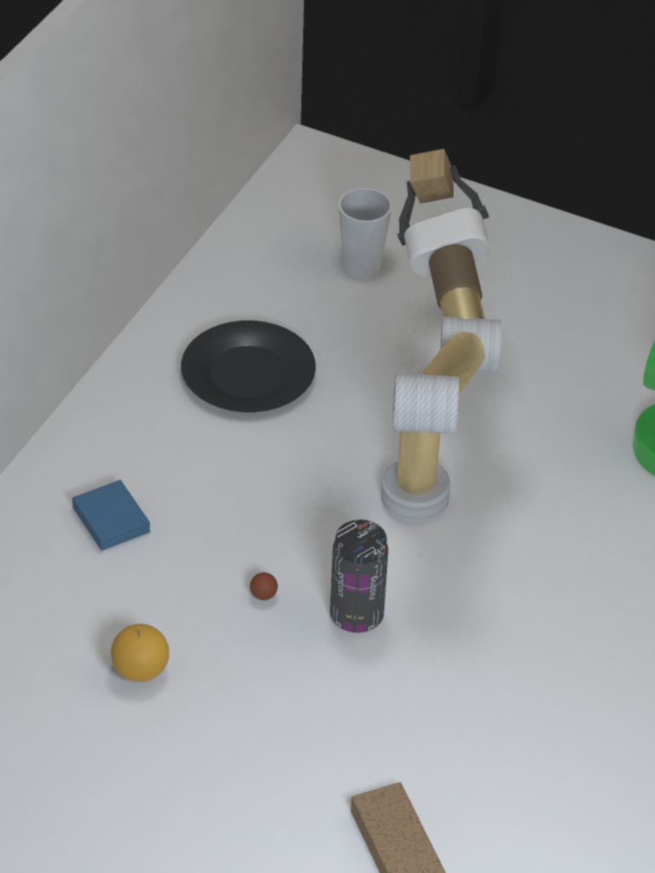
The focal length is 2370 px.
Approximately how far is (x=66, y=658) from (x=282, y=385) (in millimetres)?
519

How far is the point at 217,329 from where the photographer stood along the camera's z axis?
312.0cm

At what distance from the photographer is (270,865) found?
253.8 centimetres

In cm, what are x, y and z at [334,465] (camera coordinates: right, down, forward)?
(0.9, 3.7, 296.7)

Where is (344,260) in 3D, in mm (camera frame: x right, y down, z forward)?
(24, -238, 3208)

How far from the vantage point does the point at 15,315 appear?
282.8cm

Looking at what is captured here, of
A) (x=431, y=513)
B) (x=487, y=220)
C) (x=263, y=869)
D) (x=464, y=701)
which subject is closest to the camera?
(x=263, y=869)

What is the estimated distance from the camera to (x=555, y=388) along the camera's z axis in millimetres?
3079

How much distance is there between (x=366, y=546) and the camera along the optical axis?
8.815 ft

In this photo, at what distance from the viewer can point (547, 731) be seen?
2.678 meters

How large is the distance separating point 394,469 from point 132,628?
0.419 meters

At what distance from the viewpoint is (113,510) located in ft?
9.431

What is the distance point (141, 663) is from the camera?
105.16 inches

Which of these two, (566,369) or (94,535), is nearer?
(94,535)

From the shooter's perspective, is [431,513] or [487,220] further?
[487,220]

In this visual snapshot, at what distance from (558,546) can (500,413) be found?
236mm

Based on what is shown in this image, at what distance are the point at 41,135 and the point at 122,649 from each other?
59.7 centimetres
